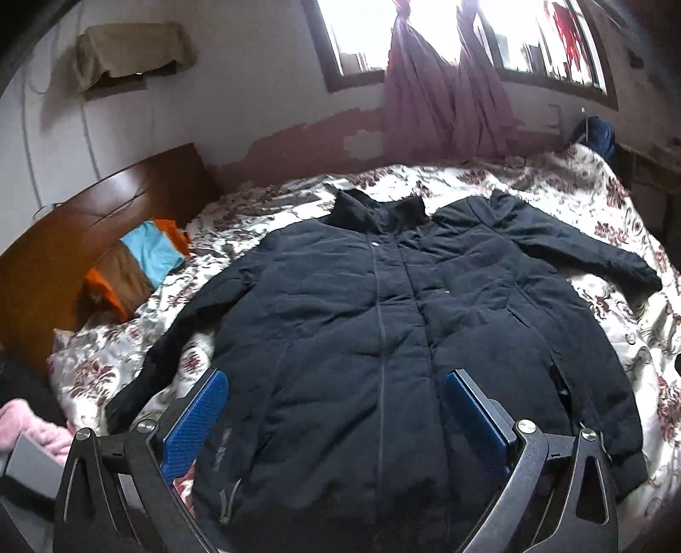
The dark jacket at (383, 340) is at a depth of 12.1 inches.
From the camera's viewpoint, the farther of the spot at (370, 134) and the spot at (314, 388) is the spot at (370, 134).
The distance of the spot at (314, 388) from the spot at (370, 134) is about 49.2 inches.
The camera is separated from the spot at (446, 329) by 11.6 inches.
